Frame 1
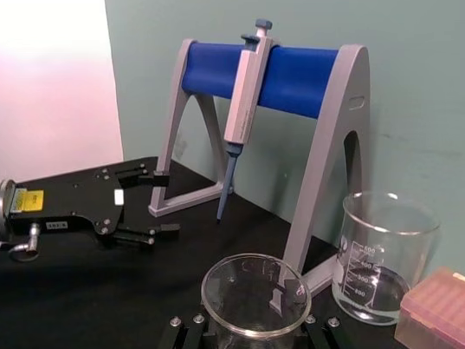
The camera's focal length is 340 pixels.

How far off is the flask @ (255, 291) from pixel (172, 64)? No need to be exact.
The estimated distance from the flask @ (255, 291) to pixel (172, 64) is 661mm.
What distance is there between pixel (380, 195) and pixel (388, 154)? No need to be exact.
The vector from pixel (380, 195) to pixel (388, 154) has a length of 52mm.
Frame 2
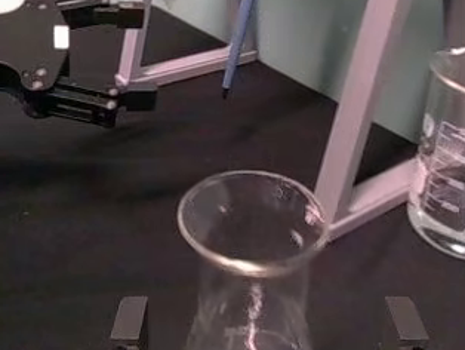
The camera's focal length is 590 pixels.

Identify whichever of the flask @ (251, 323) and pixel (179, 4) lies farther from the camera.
When the flask @ (251, 323) and pixel (179, 4) are compared by camera distance, the farther is pixel (179, 4).
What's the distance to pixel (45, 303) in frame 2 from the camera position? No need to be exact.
Looking through the camera, pixel (45, 303) in frame 2 is about 342mm away.
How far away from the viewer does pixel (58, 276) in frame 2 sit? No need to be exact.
Along the camera's viewing axis, pixel (58, 276) in frame 2 is 361mm out.
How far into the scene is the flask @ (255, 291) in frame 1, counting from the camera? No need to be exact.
The depth of the flask @ (255, 291) in frame 1 is 171mm.
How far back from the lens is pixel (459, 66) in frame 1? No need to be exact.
The range from the camera to pixel (459, 66) in frame 1 is 327mm.
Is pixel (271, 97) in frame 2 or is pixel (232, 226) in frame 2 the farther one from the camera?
Of the pair pixel (271, 97) in frame 2 and pixel (232, 226) in frame 2, the one farther out is pixel (271, 97) in frame 2.
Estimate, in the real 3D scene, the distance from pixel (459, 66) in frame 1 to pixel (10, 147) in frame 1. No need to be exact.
The distance from pixel (459, 66) in frame 1 to pixel (10, 147) in frame 1 is 1009mm.
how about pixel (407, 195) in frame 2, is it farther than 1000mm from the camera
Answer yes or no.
No.
